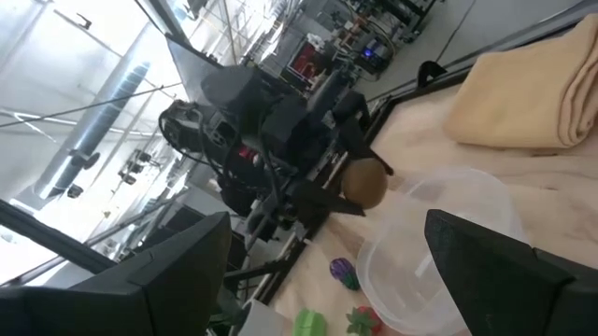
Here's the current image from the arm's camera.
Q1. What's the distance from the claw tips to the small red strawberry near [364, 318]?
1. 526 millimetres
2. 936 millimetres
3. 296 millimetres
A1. 3. 296 millimetres

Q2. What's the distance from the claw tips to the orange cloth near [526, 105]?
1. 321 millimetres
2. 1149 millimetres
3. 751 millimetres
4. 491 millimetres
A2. 1. 321 millimetres

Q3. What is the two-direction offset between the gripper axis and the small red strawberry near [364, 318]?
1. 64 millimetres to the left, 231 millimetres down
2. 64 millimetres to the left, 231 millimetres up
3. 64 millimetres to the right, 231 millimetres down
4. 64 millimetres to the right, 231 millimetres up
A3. 3. 64 millimetres to the right, 231 millimetres down

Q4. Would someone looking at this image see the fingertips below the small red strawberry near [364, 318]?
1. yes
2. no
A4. 2. no

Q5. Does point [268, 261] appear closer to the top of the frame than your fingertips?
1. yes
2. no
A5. 2. no

